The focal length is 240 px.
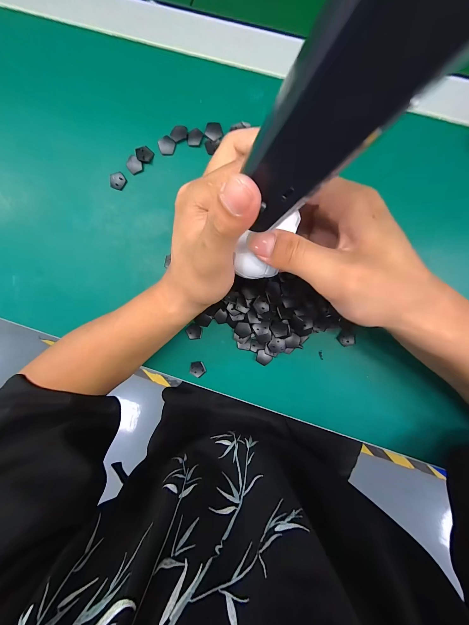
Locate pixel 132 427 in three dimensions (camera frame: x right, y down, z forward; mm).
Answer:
(-448, 505, 1045)

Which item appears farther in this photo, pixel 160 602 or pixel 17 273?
pixel 17 273

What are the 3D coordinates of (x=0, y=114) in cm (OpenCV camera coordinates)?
(-28.2, -23.8, 28.6)

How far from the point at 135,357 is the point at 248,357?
12.2cm

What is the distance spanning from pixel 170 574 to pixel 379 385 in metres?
0.25

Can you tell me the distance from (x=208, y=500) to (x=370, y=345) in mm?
223

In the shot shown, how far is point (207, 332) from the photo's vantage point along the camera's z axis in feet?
0.93

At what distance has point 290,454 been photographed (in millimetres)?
298

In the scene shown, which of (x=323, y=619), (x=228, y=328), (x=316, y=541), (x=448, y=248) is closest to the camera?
(x=323, y=619)

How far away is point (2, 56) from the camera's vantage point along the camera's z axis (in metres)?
0.28

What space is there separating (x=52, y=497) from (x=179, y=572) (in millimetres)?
100

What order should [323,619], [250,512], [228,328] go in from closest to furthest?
[323,619] < [250,512] < [228,328]

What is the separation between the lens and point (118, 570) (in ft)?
0.49

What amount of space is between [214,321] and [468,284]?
363 mm

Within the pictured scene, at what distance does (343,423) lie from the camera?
0.904ft

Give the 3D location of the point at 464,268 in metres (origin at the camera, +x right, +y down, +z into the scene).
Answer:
(0.318, -0.061, 0.330)

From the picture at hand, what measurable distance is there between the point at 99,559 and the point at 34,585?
3.4 centimetres

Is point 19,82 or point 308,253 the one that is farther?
point 19,82

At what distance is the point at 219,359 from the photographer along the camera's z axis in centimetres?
28.3

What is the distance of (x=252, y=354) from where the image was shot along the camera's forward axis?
27.9 centimetres

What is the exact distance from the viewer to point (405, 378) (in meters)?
0.26

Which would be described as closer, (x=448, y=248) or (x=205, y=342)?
(x=205, y=342)

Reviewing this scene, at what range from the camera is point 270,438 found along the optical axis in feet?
1.08
